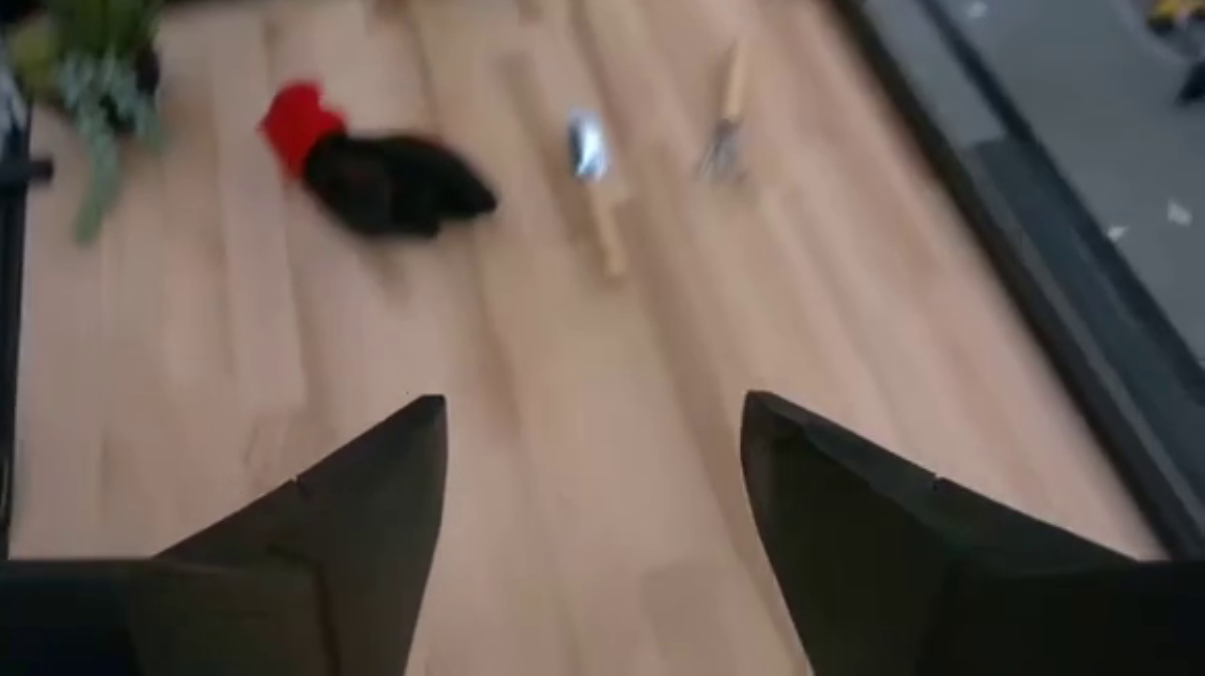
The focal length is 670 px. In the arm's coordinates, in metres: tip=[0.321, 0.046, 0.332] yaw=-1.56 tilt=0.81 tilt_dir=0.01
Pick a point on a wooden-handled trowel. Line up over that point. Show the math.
Wooden-handled trowel: pixel (592, 179)
Going straight down, the gripper lands at: (552, 574)
Error right in the image ≈ 0.033 m
Error up in the image ≈ 0.292 m
Image right, in the arm's axes = (cos(yaw), sin(yaw)) = (cos(-1.56), sin(-1.56)) = (0.011, -1.000)
Image up, in the arm's axes = (-sin(yaw), cos(yaw)) = (1.000, 0.011)
Move = error right × image right + error up × image up = 0.033 × (0.011, -1.000) + 0.292 × (1.000, 0.011) = (0.292, -0.030) m
Goal = tip + move = (0.321, 0.046) + (0.292, -0.030) = (0.613, 0.016) m
Length of the move = √(0.292² + (-0.030)²) = 0.294 m
Lined up before the move (within 0.02 m)? 0.294 ≥ 0.02, so no
